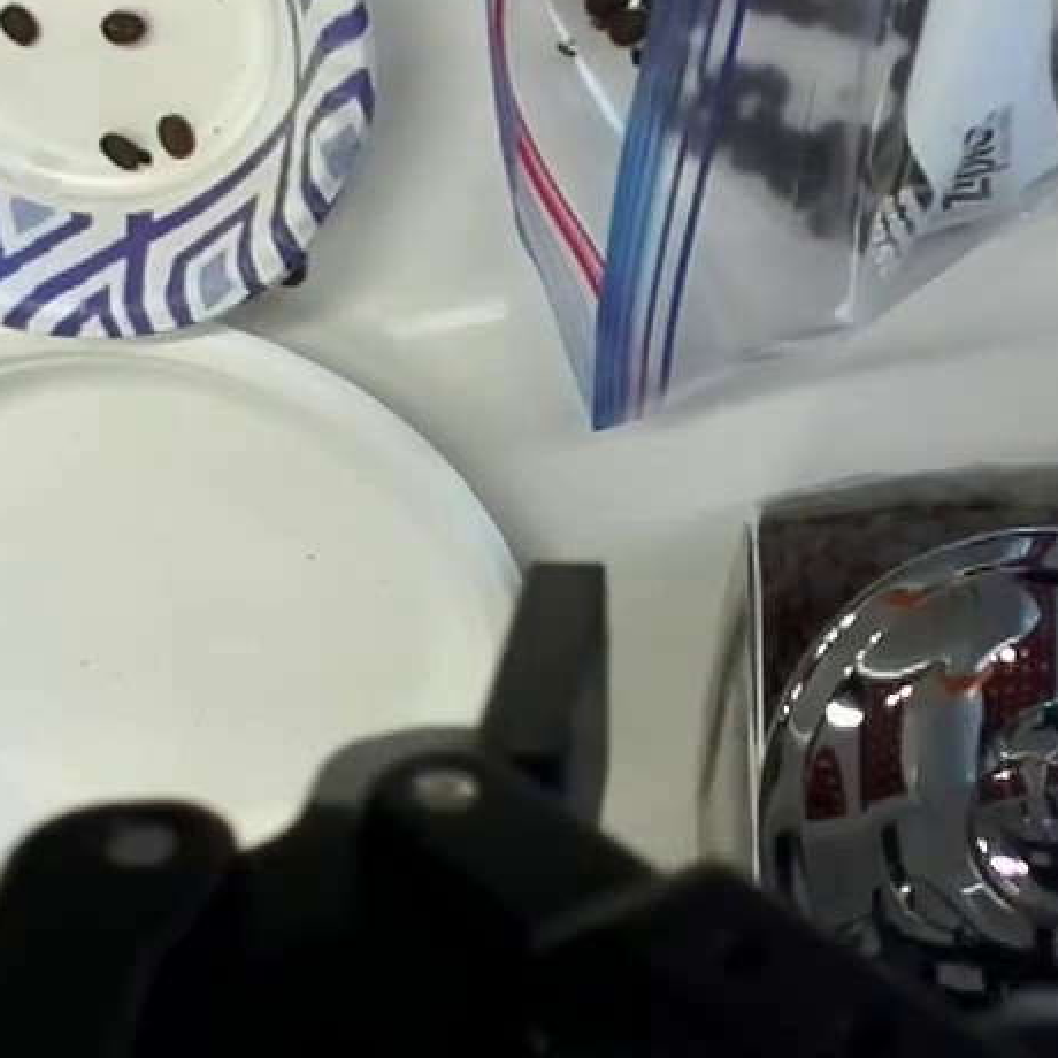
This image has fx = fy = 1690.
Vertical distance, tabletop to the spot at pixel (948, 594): 11.6 centimetres.
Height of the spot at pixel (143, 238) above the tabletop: 1.8 centimetres.
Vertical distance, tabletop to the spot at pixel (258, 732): 0.0 centimetres.
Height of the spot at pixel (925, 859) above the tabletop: 15.7 centimetres.
